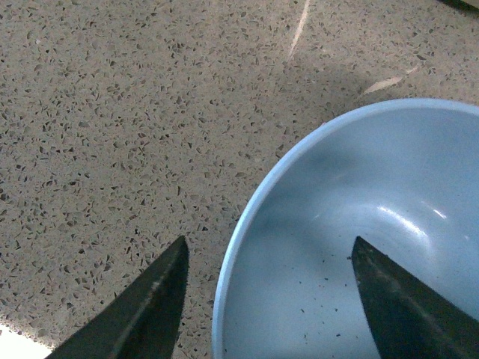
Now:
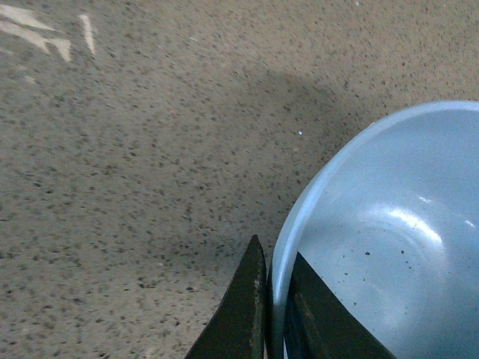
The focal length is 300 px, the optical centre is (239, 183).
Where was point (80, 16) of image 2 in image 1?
out of view
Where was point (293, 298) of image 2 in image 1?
on the gripper
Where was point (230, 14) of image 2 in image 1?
out of view
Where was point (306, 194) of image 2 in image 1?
moved
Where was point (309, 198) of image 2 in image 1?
moved
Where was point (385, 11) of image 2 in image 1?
out of view
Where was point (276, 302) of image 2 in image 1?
on the gripper
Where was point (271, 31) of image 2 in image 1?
out of view
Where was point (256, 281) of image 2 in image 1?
on the gripper
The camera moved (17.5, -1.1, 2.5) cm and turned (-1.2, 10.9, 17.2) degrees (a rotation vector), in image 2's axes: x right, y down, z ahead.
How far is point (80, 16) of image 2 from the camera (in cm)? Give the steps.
Match in image 1: out of view, so can't triangulate
Depth ≈ 16.5 cm
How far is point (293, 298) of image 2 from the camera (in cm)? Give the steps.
Match in image 1: it moves with the camera, so can't triangulate
Depth ≈ 7.2 cm
